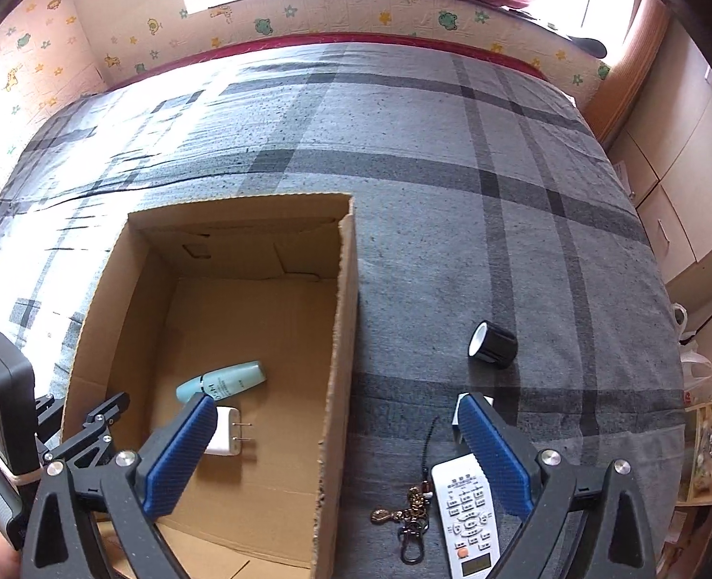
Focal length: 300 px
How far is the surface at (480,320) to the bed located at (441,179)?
19.8 cm

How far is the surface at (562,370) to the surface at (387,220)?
25.6 cm

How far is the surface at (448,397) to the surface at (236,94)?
67.4 cm

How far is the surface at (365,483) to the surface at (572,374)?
23.7 cm

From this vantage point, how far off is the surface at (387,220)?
33.4 cm

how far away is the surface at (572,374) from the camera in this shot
24.3 cm

